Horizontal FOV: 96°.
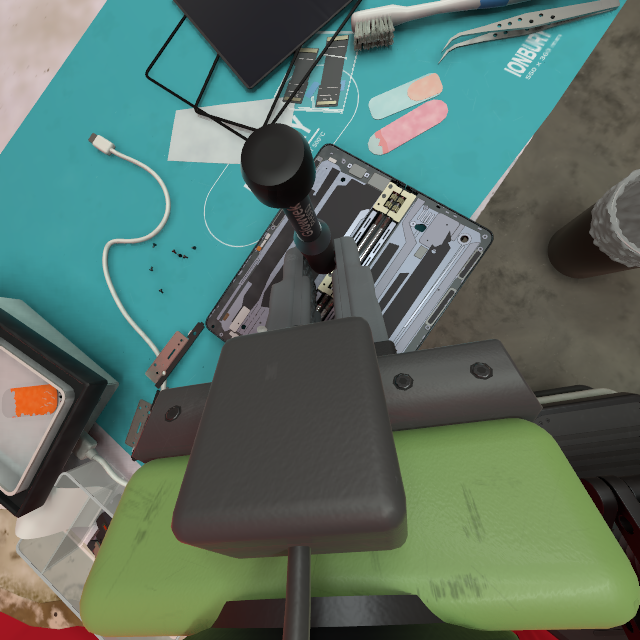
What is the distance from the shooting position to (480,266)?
0.901 metres

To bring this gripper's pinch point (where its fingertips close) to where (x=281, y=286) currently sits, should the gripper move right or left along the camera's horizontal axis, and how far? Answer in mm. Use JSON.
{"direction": "left", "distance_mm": 19}

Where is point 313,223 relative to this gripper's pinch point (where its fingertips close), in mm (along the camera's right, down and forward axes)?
(-5, -4, -53)

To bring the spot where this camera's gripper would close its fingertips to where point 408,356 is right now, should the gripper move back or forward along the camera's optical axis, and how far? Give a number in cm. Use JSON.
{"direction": "back", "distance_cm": 8.3}

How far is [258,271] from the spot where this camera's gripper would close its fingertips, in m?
0.063

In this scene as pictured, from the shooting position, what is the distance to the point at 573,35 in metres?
0.184

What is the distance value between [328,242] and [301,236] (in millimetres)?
14

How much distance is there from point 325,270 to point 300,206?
6.3 centimetres

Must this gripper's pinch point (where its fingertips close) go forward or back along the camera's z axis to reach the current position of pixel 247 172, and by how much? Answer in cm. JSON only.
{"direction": "back", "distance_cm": 8.6}

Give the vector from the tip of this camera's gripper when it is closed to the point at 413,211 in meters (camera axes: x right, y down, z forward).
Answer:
(0.059, -0.040, 0.030)

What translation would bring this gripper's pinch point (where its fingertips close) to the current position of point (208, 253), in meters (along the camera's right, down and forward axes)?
(-0.086, -0.019, 0.057)

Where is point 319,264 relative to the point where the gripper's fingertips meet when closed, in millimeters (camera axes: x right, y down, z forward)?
(-3, 3, -17)

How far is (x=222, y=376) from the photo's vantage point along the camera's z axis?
0.173 ft

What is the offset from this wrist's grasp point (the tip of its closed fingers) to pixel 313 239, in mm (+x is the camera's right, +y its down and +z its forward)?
(-5, -2, -42)

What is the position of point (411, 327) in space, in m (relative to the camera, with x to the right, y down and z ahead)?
(0.058, 0.005, 0.179)

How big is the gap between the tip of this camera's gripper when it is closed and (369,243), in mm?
49

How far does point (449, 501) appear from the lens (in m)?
0.049

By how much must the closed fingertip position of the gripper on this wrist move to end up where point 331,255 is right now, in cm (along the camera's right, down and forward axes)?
(0.3, -0.1, -1.9)

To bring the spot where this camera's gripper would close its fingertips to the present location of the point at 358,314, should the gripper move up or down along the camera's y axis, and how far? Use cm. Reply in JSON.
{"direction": "down", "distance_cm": 2.9}
